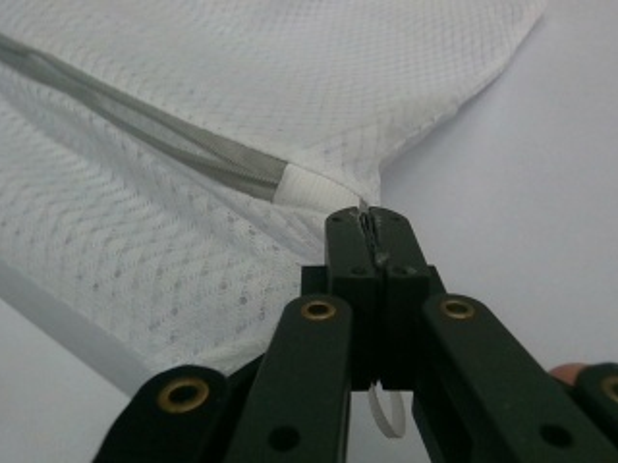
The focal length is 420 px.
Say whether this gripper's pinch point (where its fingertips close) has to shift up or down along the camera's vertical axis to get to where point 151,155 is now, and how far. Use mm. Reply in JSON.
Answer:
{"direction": "up", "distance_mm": 40}

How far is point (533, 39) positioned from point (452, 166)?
0.498ft

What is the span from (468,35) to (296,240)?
21.1cm

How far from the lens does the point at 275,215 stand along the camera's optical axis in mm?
160

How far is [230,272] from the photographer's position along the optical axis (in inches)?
5.65

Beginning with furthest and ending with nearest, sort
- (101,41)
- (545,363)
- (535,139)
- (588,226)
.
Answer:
(101,41) → (535,139) → (588,226) → (545,363)

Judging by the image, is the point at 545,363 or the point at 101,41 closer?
the point at 545,363

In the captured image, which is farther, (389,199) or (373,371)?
(389,199)

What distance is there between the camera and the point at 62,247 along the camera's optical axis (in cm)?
15.4

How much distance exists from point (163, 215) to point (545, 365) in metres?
0.150

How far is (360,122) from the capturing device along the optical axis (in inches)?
7.97

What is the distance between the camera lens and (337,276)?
0.079 metres

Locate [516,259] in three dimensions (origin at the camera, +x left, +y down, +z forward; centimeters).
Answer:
(-8.2, 1.1, 16.1)

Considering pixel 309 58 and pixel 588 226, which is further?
pixel 309 58

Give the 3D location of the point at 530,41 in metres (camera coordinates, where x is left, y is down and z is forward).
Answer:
(-0.148, -0.128, 0.270)

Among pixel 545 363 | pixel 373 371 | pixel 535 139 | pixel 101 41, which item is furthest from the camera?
pixel 101 41

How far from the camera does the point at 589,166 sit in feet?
0.636

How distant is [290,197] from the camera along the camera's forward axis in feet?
0.556

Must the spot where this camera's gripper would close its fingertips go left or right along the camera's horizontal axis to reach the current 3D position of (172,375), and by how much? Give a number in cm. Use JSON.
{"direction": "left", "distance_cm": 3.6}

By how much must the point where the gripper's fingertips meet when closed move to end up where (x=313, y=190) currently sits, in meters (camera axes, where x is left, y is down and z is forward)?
(0.015, -0.023, 0.056)

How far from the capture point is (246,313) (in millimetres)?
131

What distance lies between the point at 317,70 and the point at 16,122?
0.156 m

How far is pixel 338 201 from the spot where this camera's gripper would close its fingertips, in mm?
53

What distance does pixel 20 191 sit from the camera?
0.573ft

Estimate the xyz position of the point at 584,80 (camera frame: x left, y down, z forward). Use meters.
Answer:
(-0.167, -0.092, 0.241)

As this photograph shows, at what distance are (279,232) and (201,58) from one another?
14.3cm

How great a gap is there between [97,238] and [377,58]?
186 millimetres
